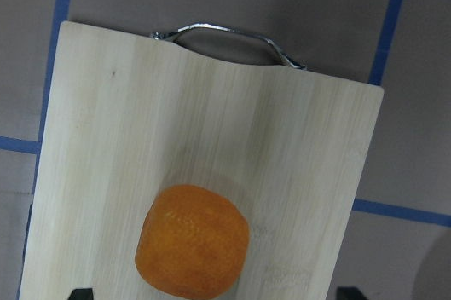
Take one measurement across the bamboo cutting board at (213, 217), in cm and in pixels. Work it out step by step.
Actual span ~ 21.0 cm
Endpoints: (37, 180), (339, 244)
Span in pixels = sqrt((339 - 37)**2 + (244 - 180)**2) = 309 px
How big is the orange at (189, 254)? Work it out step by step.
Actual span ~ 6.2 cm
Endpoints: (178, 295), (208, 190)
Span in pixels = sqrt((208 - 178)**2 + (295 - 190)**2) = 109 px
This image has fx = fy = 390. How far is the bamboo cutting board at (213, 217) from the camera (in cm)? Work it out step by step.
Depth = focal length * actual span / span in pixels = 390 * 21.0 / 309 = 26.5 cm
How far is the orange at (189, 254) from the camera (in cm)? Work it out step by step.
Depth = focal length * actual span / span in pixels = 390 * 6.2 / 109 = 22.2 cm
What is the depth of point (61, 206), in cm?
26.1
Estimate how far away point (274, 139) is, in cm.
25.9
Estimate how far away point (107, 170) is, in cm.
25.7
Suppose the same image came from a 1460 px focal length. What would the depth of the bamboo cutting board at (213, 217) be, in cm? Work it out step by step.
Depth = focal length * actual span / span in pixels = 1460 * 21.0 / 309 = 99.2 cm
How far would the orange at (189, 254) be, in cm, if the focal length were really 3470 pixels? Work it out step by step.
Depth = focal length * actual span / span in pixels = 3470 * 6.2 / 109 = 197.4 cm
